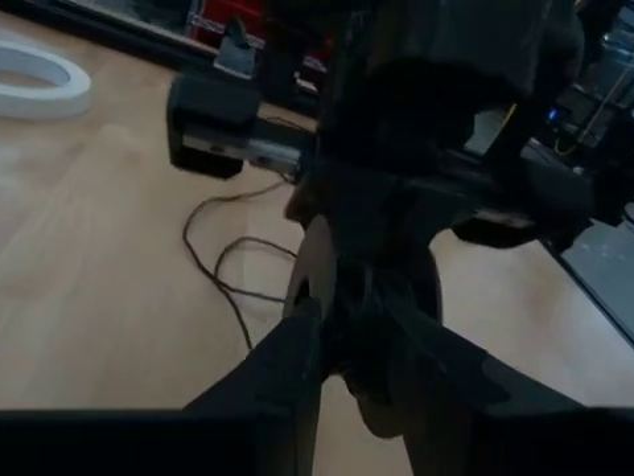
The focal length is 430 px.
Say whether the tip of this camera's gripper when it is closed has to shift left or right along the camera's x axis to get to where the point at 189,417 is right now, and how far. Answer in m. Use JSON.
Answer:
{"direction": "left", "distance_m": 0.019}

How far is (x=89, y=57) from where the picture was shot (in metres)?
0.470

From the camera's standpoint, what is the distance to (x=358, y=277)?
0.121m

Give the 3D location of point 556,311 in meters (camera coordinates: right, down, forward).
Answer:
(0.227, 0.070, 0.404)

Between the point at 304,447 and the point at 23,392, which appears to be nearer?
the point at 304,447

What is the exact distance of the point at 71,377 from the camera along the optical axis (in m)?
0.181

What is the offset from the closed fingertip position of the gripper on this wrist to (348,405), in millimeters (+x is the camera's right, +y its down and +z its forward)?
(8, 69, 117)

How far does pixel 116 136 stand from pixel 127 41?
22.8cm

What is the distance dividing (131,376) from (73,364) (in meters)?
0.025

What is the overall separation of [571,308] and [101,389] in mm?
420

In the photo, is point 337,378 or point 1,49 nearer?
point 337,378

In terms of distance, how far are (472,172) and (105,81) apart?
40.1 cm

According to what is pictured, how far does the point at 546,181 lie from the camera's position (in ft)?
0.637

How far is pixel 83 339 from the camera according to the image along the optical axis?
0.649 feet

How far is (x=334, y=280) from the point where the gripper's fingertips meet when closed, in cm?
1.3

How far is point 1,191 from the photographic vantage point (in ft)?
0.831

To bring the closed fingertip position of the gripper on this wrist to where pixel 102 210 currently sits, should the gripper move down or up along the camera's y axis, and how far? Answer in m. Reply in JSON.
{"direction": "up", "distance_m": 0.038}

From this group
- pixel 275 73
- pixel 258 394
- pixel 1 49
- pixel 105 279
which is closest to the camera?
pixel 258 394

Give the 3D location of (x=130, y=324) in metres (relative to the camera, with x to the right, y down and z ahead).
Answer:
(-0.094, 0.044, 0.214)

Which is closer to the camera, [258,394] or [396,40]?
[258,394]

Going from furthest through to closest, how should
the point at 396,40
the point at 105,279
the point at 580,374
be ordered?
1. the point at 580,374
2. the point at 105,279
3. the point at 396,40

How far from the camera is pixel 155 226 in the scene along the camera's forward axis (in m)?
0.282

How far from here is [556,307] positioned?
0.409 m

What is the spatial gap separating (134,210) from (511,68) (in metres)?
0.243

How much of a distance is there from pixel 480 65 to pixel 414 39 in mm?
22

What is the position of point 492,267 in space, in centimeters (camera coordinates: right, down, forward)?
(17.4, 3.0, 42.7)

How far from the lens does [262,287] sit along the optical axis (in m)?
0.275
